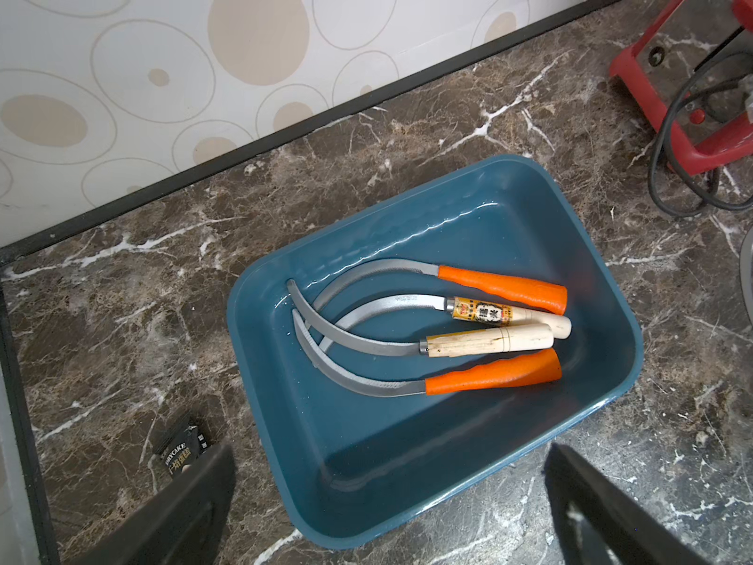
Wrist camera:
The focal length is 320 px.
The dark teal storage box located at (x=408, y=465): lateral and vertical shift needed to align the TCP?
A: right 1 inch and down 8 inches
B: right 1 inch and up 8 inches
A
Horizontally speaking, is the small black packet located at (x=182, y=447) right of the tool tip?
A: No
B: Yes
A
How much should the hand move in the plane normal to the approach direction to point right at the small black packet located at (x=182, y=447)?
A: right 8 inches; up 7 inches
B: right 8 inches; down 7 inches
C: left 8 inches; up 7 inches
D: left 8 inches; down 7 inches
D
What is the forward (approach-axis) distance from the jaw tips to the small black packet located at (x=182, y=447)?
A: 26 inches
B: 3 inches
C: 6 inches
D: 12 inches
C
